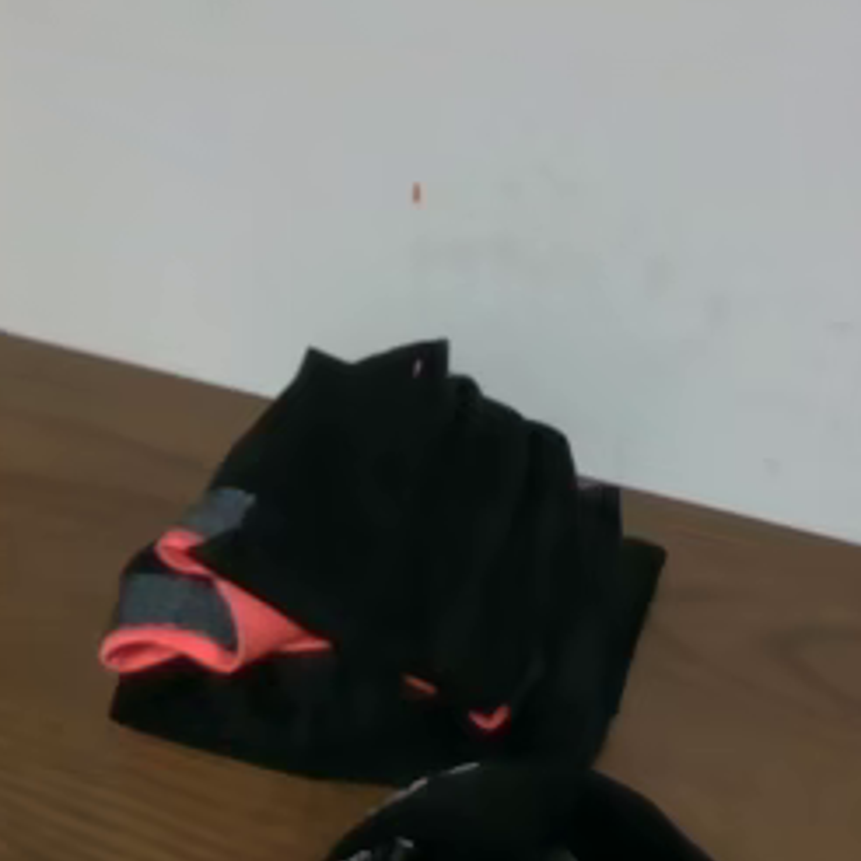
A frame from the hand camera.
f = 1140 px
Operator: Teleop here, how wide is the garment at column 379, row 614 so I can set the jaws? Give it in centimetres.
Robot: ~23.3 cm
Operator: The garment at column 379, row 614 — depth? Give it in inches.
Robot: ~19.3 in
